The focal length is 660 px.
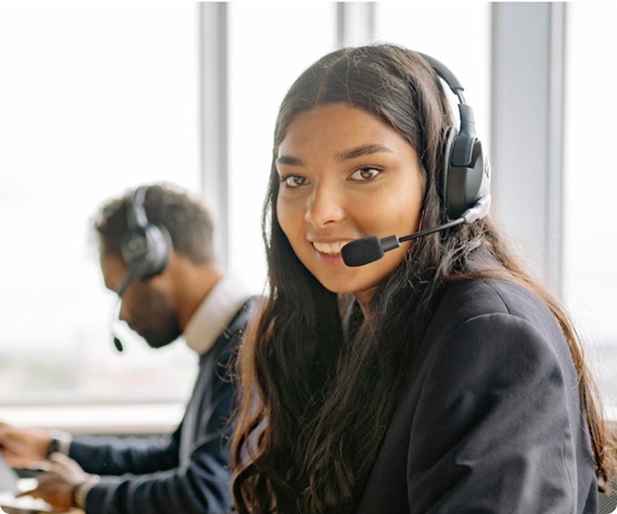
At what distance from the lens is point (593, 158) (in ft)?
7.22

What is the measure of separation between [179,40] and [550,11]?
1.28 meters

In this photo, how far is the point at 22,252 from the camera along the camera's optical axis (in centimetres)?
238

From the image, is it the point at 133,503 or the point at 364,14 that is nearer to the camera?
the point at 133,503

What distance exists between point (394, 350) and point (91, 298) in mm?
1812

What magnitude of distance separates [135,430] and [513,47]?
5.80 feet

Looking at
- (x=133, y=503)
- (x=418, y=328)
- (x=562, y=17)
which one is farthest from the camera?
(x=562, y=17)

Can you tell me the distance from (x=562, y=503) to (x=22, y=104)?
2.28 meters

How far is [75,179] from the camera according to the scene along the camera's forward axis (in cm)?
238

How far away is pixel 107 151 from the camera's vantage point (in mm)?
2381

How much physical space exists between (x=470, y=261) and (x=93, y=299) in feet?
6.13

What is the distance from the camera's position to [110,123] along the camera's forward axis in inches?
93.7

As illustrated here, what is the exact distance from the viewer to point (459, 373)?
0.67 meters

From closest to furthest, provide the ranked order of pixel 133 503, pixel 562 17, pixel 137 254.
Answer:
pixel 133 503 → pixel 137 254 → pixel 562 17

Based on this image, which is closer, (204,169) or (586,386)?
(586,386)

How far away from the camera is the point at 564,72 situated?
217 centimetres

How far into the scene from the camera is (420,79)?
0.88 metres

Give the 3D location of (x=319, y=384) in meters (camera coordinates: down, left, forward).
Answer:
(0.20, -0.02, 1.03)

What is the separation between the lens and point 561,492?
0.63m

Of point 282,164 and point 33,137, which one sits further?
point 33,137

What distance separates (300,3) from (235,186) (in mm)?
695

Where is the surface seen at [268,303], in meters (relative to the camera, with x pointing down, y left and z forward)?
(0.08, 0.07, 1.09)

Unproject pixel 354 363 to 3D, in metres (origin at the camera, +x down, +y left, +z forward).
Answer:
(0.14, -0.06, 0.88)
